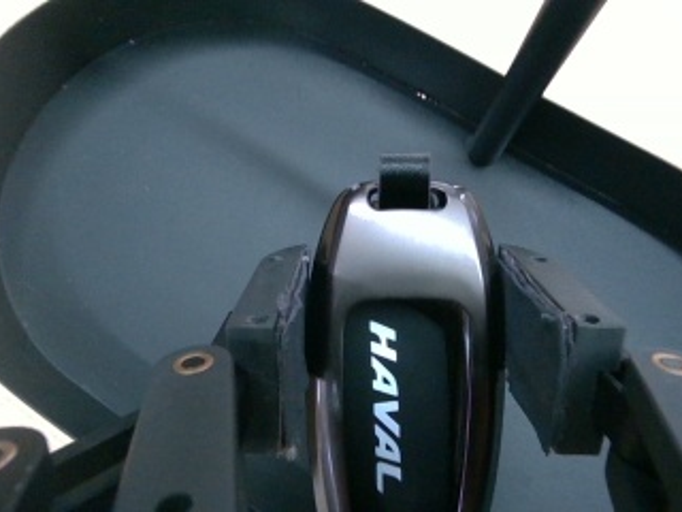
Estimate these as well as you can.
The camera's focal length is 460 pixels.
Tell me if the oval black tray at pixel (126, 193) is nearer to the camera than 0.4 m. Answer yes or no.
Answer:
Yes.
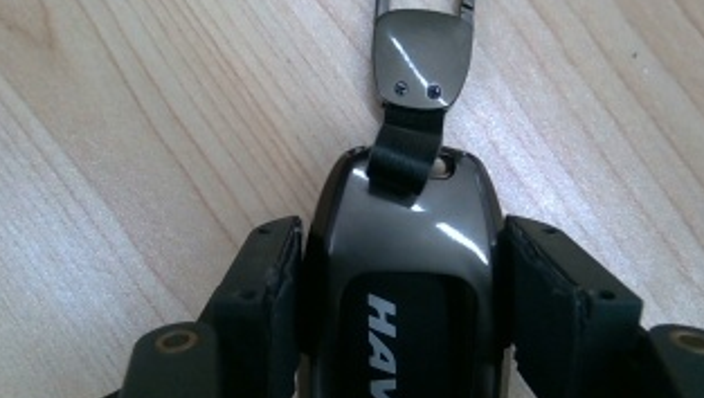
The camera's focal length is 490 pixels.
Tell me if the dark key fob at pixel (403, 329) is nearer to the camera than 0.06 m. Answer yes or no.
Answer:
No.
